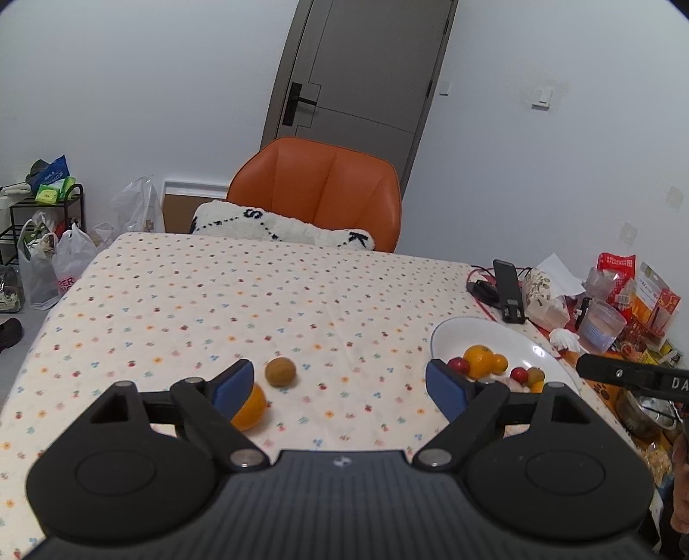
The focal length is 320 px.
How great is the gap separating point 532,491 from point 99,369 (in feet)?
1.012

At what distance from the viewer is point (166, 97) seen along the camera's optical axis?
1.245m

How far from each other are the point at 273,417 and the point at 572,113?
1284mm

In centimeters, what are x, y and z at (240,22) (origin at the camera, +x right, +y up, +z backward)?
(-51.6, 134.6, -114.8)

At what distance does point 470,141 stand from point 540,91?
47.0 cm

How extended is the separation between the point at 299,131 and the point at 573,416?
1752 mm

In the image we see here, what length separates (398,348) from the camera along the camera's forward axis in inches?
14.39

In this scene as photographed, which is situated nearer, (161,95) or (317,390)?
(317,390)

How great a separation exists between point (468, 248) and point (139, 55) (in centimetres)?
192.4

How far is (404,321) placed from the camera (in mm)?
427

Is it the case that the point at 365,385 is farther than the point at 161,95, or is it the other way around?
the point at 161,95

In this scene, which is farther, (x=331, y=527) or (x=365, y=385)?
(x=365, y=385)

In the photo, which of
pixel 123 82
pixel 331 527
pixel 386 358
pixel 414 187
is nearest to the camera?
pixel 331 527

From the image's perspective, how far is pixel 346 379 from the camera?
0.304 meters

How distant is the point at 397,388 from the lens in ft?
1.013

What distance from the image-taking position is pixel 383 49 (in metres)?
1.412

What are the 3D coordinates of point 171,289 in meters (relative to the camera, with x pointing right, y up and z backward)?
(-0.209, -0.002, -0.353)

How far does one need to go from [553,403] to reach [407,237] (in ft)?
6.064

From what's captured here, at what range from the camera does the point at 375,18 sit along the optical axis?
51.05 inches

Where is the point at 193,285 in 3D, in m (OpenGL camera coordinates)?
(-0.186, 0.003, -0.373)

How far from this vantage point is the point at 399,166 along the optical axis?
1826mm

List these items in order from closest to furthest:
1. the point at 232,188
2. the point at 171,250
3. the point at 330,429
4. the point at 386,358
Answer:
the point at 330,429, the point at 386,358, the point at 171,250, the point at 232,188

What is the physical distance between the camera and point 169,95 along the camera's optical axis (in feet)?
4.094
